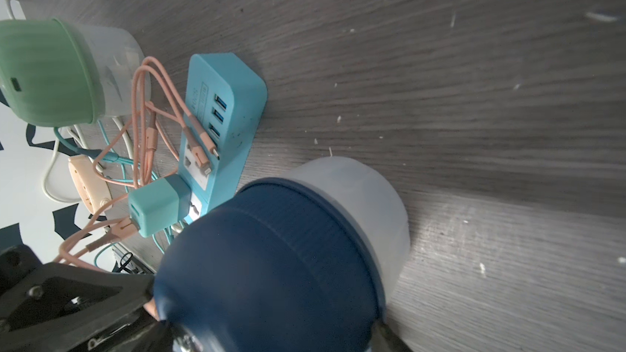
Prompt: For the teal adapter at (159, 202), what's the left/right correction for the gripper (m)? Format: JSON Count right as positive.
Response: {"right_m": -0.105}

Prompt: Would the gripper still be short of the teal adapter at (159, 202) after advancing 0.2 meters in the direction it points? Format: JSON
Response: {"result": false}

